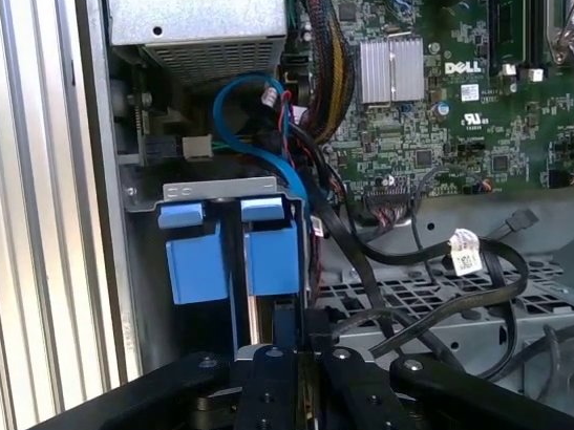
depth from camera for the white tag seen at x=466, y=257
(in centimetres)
That's 28.8 cm.

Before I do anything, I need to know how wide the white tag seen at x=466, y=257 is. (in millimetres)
Around 17 mm across.

